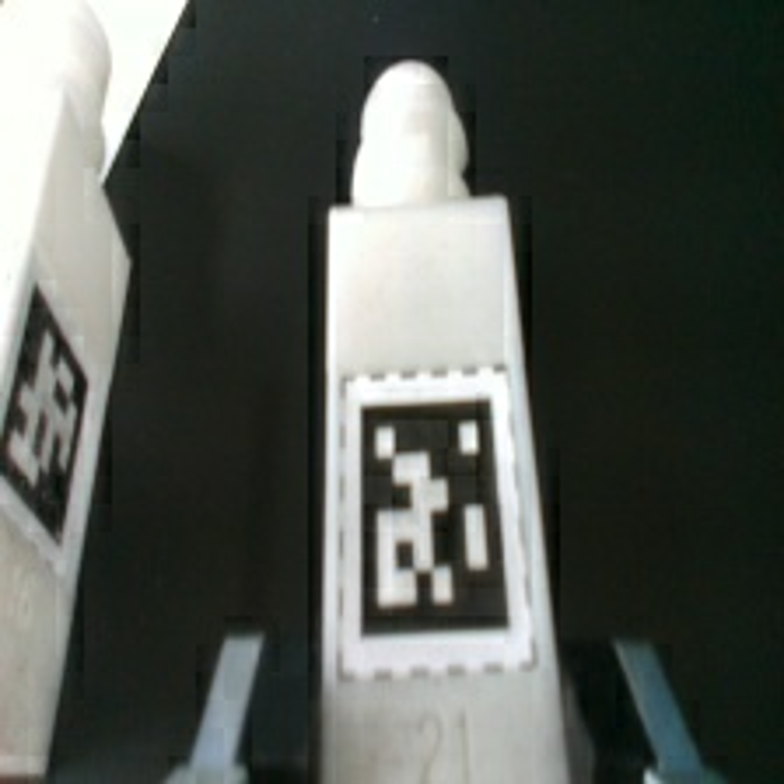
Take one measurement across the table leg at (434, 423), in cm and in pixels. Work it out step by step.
Physical size ≈ 3.0 cm
Endpoints: (327, 423), (530, 423)
Apparent size = 530 - 327 = 203 px
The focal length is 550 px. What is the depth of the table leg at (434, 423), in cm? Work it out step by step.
Distance from the camera = focal length * physical size / apparent size = 550 * 3.0 / 203 = 8.1 cm
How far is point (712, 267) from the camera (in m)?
0.126
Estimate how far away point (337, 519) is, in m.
0.076
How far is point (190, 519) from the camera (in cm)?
10.5
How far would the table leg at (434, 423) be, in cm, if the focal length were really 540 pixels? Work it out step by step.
Distance from the camera = focal length * physical size / apparent size = 540 * 3.0 / 203 = 8.0 cm
